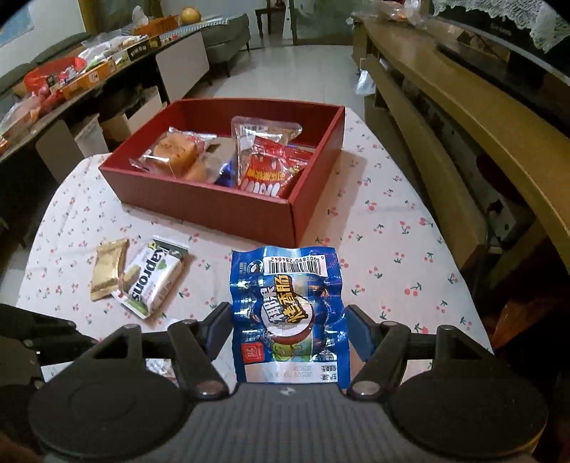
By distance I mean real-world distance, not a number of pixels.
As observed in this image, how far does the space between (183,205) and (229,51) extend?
1.598m

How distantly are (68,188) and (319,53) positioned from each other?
2066mm

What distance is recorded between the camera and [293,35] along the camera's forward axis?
1.955 metres

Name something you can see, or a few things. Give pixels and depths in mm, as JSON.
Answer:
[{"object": "red packet", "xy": [270, 167], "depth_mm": 269}, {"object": "blue pack", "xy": [288, 313], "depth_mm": 137}, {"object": "red box", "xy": [228, 210], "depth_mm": 248}]

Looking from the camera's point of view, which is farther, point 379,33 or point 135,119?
point 135,119

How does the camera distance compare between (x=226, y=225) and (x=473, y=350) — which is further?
(x=226, y=225)

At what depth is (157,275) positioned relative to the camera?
24.3 cm

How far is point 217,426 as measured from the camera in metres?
0.043

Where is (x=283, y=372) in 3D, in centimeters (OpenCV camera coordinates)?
(-0.2, 6.5, 12.8)

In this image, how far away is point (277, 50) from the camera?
1.858 meters

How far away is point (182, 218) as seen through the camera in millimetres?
300

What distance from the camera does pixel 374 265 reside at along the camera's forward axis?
0.248m

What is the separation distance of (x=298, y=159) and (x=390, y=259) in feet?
0.458

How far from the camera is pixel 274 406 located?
1.97 inches

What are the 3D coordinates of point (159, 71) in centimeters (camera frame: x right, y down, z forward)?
(-51.8, -72.0, 81.9)

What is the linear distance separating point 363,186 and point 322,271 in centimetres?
19.9

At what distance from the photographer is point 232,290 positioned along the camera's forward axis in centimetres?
14.7

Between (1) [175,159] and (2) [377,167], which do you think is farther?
(2) [377,167]
